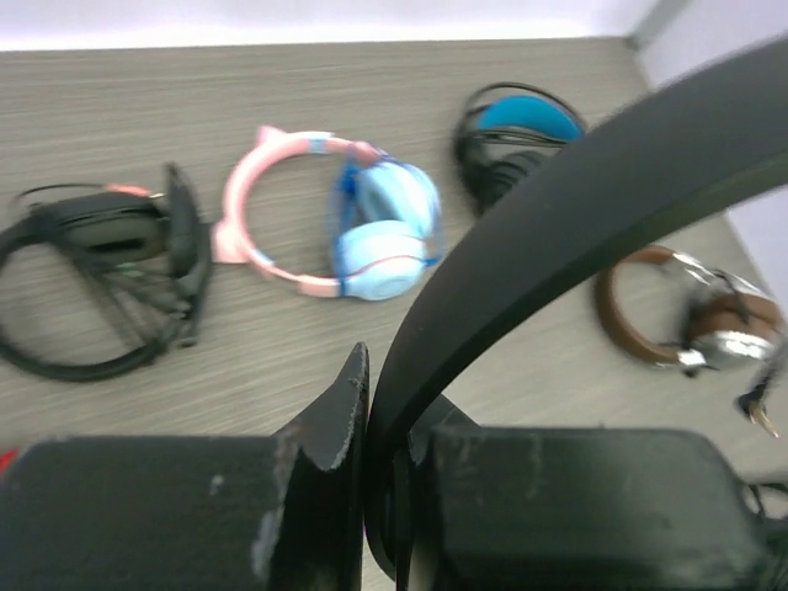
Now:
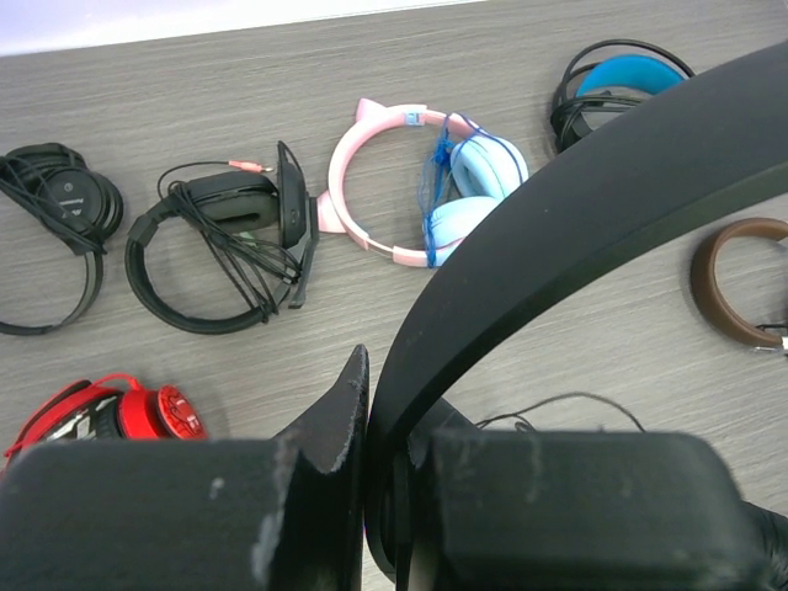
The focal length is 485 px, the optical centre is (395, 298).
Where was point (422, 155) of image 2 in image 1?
[328, 184]
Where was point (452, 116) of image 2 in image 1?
[358, 143]
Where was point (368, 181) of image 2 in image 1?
[270, 209]
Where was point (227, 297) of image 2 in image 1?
[101, 339]
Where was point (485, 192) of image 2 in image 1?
[396, 217]
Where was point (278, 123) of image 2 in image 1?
[167, 147]
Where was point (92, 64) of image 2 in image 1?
out of view
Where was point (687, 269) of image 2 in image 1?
[591, 293]
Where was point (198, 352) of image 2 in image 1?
[62, 407]
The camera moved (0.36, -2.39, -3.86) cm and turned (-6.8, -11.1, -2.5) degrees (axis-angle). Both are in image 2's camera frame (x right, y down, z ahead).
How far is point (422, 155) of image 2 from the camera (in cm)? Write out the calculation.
In image 1: (328, 184)
Lens distortion: small
Corrected for the turn = (328, 184) rotated by (6.8, 11.1, 2.5) degrees = (428, 121)
Disparity in y = 121 − 155 = -34 px
Pixels from centre = 121 − 298 = -177 px
Depth = (focal length × move down − pixels from centre × move ahead) ÷ disparity = (485 × (-2.39) − (-177) × (-3.86)) ÷ (-34) = (-1159.15 − 683.22) ÷ (-34) = -1842.37 ÷ (-34) = 54.2 cm
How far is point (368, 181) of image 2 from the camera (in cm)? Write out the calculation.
In image 1: (270, 209)
Lens distortion: small
Corrected for the turn = (270, 209) rotated by (6.8, 11.1, 2.5) degrees = (370, 148)
Disparity in y = 148 − 181 = -33 px
Pixels from centre = 148 − 298 = -150 px
Depth = (focal length × move down − pixels from centre × move ahead) ÷ disparity = (485 × (-2.39) − (-150) × (-3.86)) ÷ (-33) = (-1159.15 − 579) ÷ (-33) = -1738.15 ÷ (-33) = 52.7 cm
